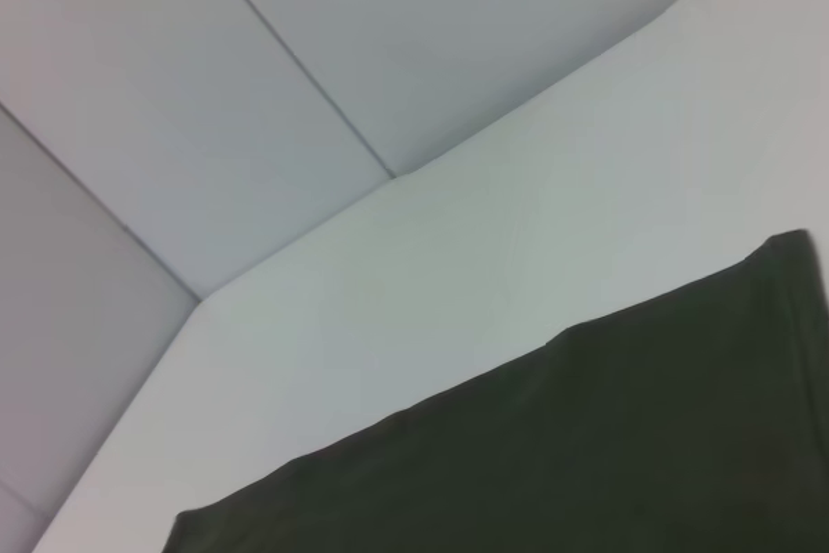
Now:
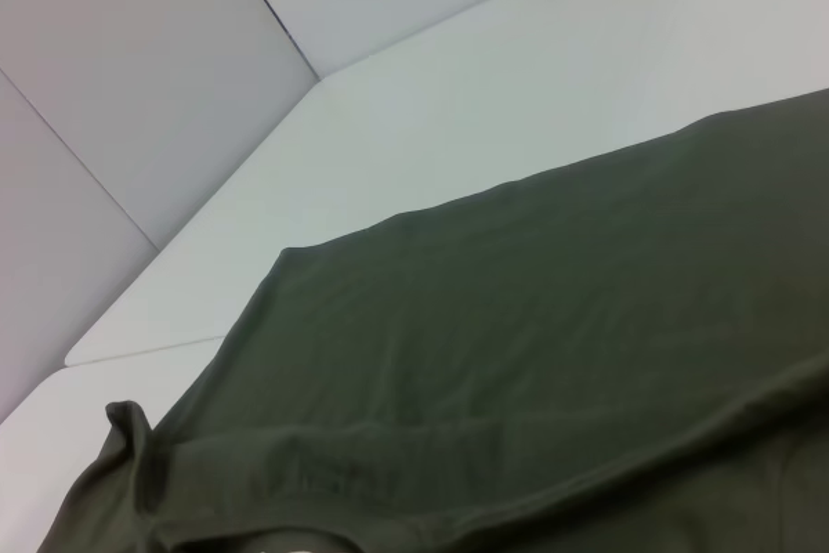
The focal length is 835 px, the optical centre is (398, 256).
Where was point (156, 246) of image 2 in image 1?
[47, 515]
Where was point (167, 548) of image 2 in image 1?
out of view
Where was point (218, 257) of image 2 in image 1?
[110, 527]
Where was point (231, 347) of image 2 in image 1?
out of view
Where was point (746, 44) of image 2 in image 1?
[591, 246]
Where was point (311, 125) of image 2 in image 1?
[195, 354]
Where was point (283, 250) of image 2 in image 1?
[179, 515]
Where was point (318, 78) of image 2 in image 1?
[198, 299]
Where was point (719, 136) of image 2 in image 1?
[584, 349]
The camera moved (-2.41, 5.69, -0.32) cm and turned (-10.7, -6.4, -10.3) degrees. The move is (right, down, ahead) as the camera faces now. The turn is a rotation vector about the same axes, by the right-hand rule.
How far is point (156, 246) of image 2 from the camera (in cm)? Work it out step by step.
Match in image 1: (47, 515)
Lens distortion: small
Corrected for the turn = (47, 515) rotated by (10.7, 6.4, 10.3) degrees = (137, 292)
Shift in y = 292 - 246 = 46 px
Pixels from centre = 292 - 256 = 36 px
Depth = (focal length × move down - pixels from centre × move ahead) / shift = (835 × 5.69 - 36 × (-0.32)) / 46 = (4751.15 - (-11.52)) / 46 = 4762.67 / 46 = 103.5 cm
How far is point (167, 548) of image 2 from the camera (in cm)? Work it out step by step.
Match in image 1: out of view, so can't triangulate
Depth by eye ≈ 45.2 cm
